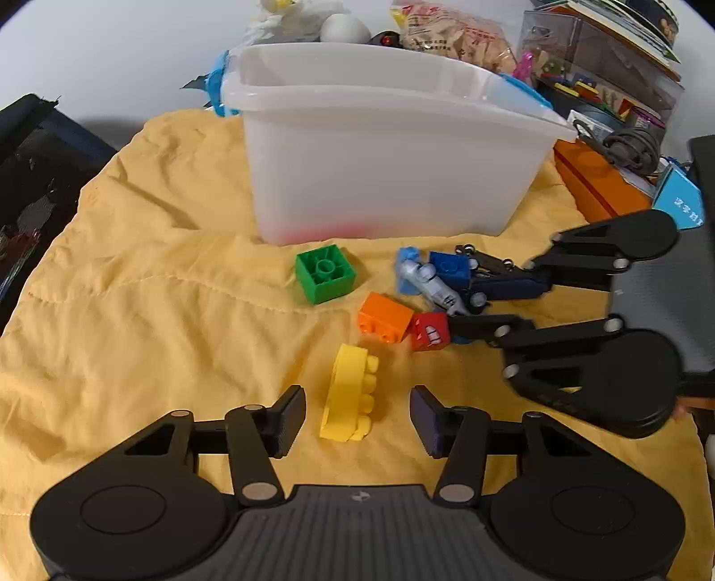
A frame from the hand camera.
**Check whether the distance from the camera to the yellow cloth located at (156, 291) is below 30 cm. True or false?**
true

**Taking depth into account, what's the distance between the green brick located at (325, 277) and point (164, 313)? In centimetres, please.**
I get 12 cm.

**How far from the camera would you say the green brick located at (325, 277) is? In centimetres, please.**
Approximately 23 cm.

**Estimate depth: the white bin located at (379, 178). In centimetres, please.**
Roughly 23 cm from the viewpoint.

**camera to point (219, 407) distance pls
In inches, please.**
Roughly 7 in.

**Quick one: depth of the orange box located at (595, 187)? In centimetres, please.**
Estimated at 36 cm.

